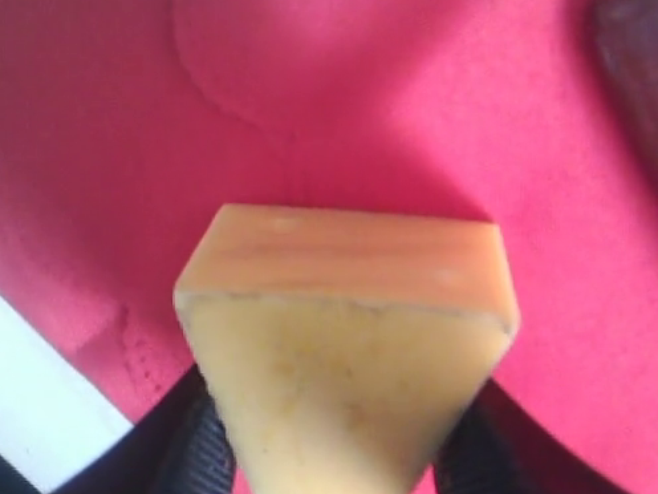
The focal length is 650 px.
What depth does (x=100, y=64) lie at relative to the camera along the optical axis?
0.118 m

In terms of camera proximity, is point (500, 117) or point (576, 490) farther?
point (500, 117)

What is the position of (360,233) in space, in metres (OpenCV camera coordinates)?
(0.005, -0.002, 0.102)

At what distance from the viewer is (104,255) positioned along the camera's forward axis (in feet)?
0.436

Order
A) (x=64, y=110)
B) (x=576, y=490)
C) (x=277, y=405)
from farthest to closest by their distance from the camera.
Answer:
1. (x=64, y=110)
2. (x=277, y=405)
3. (x=576, y=490)

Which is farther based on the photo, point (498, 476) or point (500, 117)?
point (500, 117)

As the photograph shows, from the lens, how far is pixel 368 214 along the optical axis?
0.116m

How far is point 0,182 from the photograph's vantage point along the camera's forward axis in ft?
0.428

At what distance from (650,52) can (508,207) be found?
0.033 meters

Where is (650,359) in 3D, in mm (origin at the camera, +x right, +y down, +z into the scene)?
(59, 21, 122)

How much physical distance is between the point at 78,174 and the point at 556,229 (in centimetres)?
9.0

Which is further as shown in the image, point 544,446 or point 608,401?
point 608,401

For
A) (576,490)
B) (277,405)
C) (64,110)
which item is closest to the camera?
(576,490)

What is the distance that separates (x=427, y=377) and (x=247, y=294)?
0.090ft

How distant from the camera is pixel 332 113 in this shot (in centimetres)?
11.4

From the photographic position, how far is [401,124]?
0.371 feet

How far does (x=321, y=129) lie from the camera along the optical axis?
11.6cm

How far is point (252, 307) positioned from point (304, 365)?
0.012 meters

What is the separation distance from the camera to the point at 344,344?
8.9 cm

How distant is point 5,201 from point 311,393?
0.257 feet

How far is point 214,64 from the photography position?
114 millimetres

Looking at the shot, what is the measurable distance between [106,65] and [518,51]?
7.2cm

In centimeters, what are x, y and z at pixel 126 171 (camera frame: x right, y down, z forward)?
(-3.9, -1.4, 12.5)
